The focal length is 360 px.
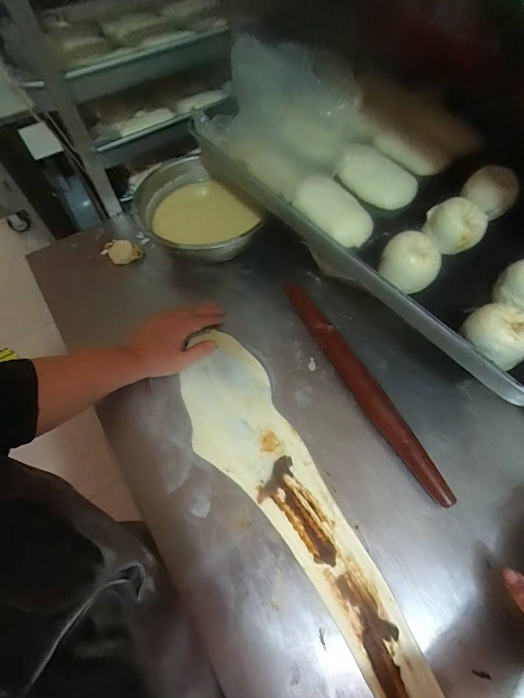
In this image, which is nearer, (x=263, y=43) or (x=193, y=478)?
(x=193, y=478)

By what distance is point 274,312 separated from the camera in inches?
21.93

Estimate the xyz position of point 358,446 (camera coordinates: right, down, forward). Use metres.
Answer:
(0.118, 0.119, 0.442)

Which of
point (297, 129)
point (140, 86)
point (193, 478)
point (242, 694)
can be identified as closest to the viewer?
point (242, 694)

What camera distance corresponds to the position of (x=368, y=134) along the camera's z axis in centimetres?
54.1

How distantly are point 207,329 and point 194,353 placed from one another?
0.131ft

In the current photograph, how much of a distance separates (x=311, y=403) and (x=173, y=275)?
0.32 m

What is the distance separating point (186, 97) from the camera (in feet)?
2.31

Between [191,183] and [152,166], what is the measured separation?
0.15 metres

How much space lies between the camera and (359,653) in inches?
13.58

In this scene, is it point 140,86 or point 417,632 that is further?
point 140,86

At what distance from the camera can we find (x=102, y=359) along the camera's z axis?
45.1 cm

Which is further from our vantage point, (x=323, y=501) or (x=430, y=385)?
(x=430, y=385)

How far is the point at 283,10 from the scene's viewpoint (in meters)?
0.56

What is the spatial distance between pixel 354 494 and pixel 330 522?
0.04 metres

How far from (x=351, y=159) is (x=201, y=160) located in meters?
0.27

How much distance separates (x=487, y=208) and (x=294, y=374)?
327 millimetres

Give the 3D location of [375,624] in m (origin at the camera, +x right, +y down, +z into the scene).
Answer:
(0.112, 0.272, 0.357)

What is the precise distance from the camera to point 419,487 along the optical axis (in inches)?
16.37

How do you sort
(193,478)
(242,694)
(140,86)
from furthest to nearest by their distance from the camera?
(140,86) → (193,478) → (242,694)

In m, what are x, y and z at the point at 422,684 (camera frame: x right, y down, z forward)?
(0.148, 0.310, 0.334)

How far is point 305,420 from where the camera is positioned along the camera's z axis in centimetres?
46.6

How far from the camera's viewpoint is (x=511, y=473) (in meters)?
0.42
